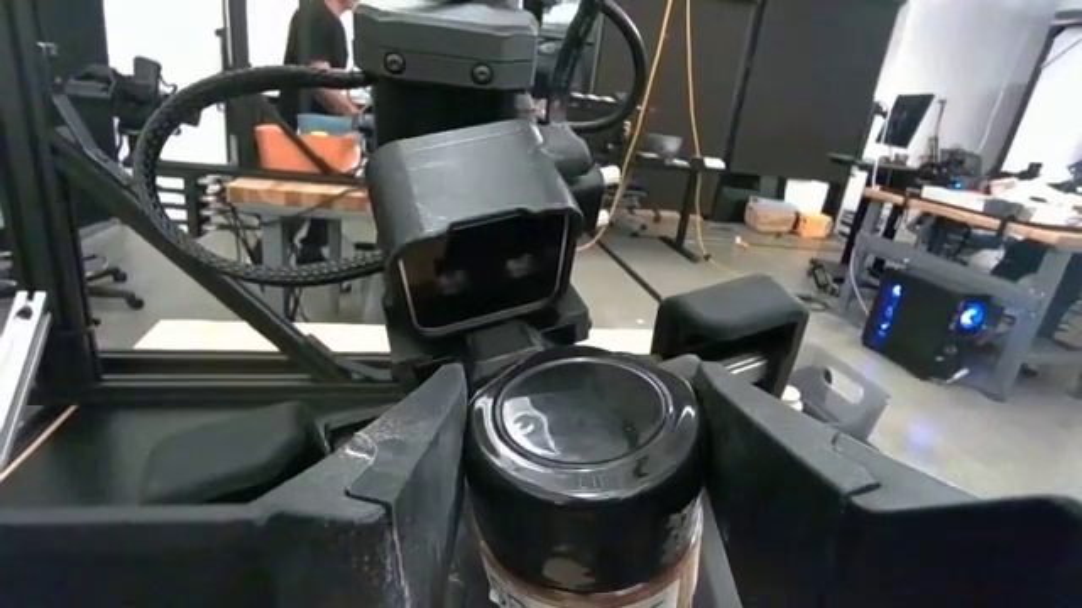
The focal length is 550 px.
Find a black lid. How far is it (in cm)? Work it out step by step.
Location: (584, 438)
Opposite edges: (467, 457), (701, 481)
Span in the image = sqrt((701 - 467)^2 + (481 - 457)^2) = 235 px
Physical span ≈ 3.9 cm
Depth = focal length * physical span / span in the image = 550 * 3.9 / 235 = 9.1 cm
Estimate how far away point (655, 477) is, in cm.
8.5
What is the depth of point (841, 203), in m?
5.125
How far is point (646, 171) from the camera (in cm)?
459.8
